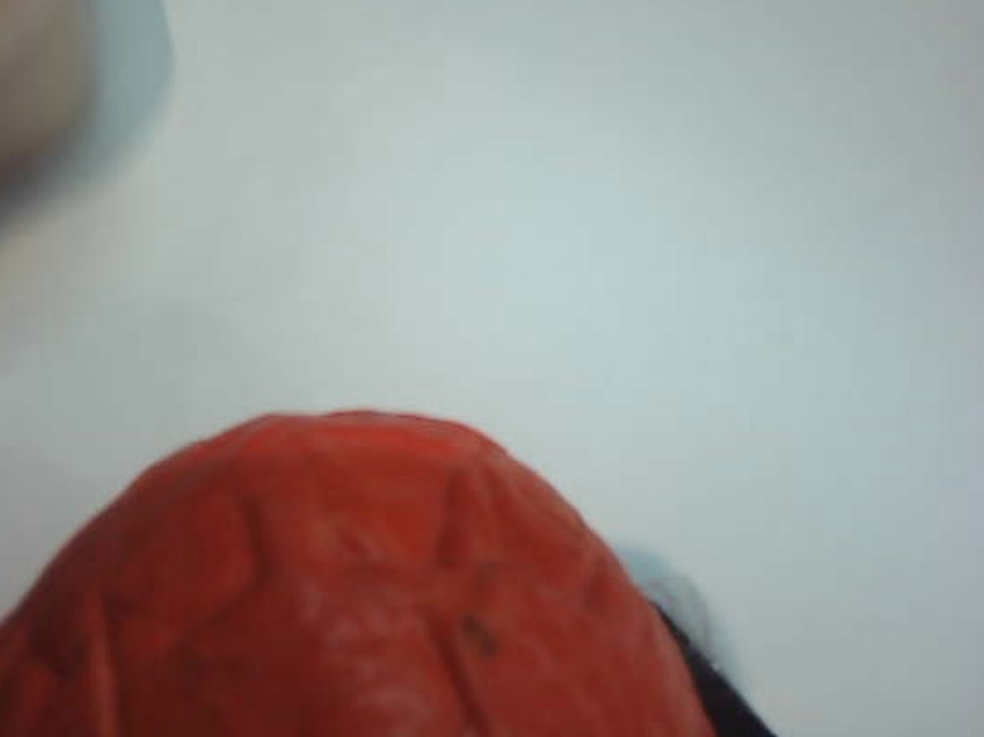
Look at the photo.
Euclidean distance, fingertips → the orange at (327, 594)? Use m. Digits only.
0.025

